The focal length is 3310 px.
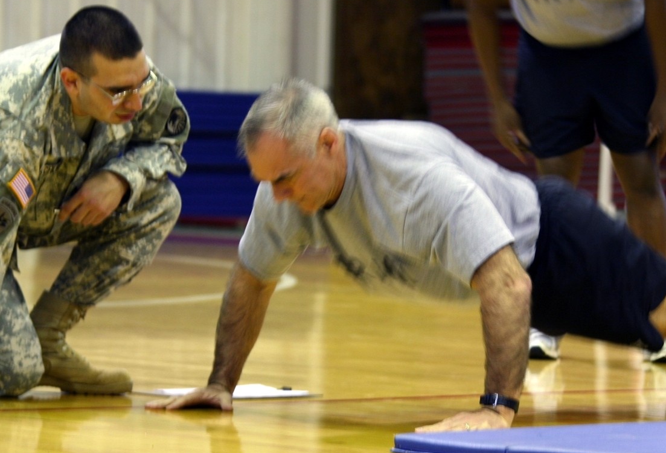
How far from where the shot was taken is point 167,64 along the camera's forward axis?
22.8 m

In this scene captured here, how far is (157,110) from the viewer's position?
25.1ft

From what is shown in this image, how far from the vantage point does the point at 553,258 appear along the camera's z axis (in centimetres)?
653

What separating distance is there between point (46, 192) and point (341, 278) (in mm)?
7443

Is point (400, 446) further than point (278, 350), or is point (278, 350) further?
point (278, 350)

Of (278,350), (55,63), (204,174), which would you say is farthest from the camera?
(204,174)

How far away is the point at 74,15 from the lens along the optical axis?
22.5ft

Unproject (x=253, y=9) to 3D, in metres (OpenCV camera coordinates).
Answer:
(-0.55, -1.51, 23.11)

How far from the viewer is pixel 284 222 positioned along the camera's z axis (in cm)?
651

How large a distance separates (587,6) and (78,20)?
2.56m

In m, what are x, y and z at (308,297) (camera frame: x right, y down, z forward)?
(-0.10, 0.27, 12.81)

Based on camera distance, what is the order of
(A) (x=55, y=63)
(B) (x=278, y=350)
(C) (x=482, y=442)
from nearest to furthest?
(C) (x=482, y=442), (A) (x=55, y=63), (B) (x=278, y=350)

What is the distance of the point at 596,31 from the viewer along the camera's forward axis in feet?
30.1

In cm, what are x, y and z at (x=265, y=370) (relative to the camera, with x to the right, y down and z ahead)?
(-17, 37, 850)

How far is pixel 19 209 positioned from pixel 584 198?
3.95 feet

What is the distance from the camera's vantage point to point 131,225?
770 centimetres

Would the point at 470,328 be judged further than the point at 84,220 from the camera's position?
Yes

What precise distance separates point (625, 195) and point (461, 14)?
12.6 m

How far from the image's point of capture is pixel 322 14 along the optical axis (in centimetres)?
2340

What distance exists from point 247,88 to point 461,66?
1942 mm

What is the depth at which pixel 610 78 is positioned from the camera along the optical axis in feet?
30.4

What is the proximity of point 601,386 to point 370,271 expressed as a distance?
170 cm
